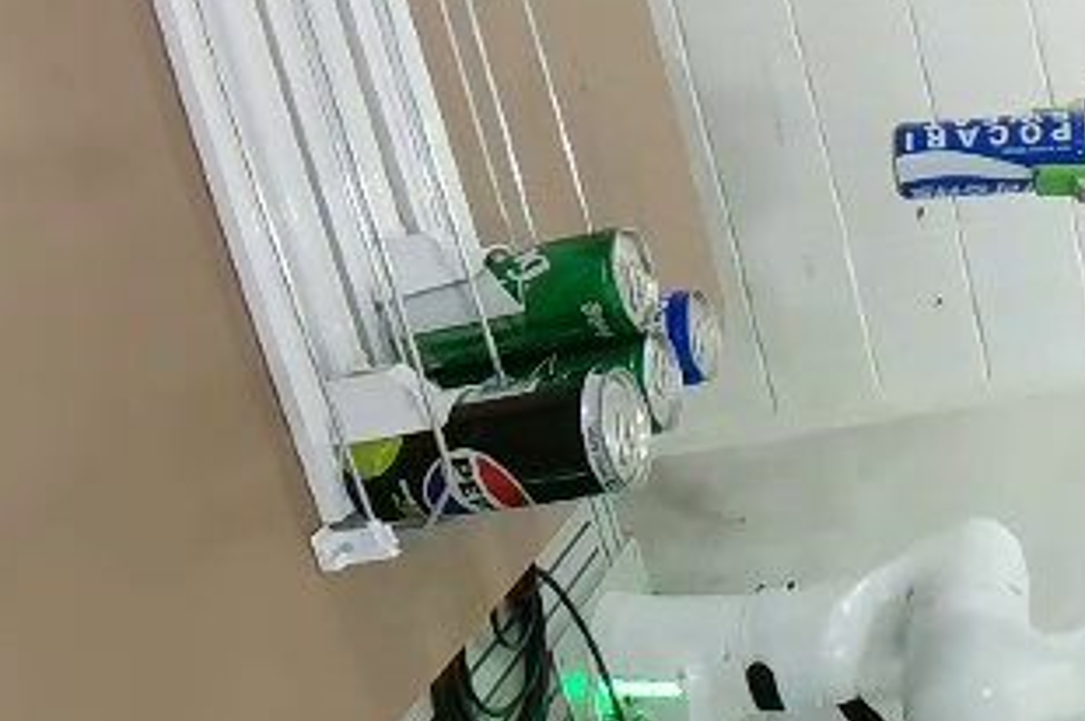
**open gripper how much for the can at pixel (568, 439), in cm?**
5.2

**What does the can at pixel (568, 439) measure lengthwise, in cm?**
13.6

**How far off is the can at pixel (568, 439) from whoever took this picture, in cm?**
52.6

